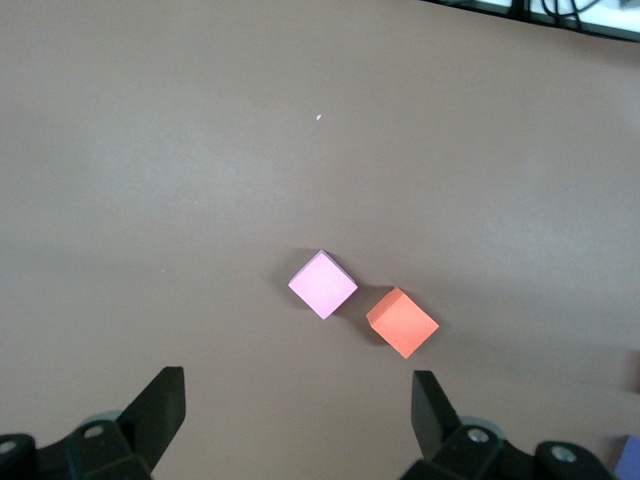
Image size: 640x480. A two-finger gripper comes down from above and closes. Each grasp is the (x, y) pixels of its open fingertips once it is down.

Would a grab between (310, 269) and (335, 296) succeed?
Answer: No

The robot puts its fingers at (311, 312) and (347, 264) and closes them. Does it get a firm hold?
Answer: Yes

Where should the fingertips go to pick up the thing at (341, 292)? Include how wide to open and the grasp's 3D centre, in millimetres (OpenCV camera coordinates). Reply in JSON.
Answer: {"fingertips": [[300, 259], [346, 304]], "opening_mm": 85, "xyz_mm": [0, 50, 514]}

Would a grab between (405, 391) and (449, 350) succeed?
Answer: No

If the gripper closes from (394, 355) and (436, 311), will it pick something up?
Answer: Yes

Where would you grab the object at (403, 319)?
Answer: [[377, 342], [419, 294]]

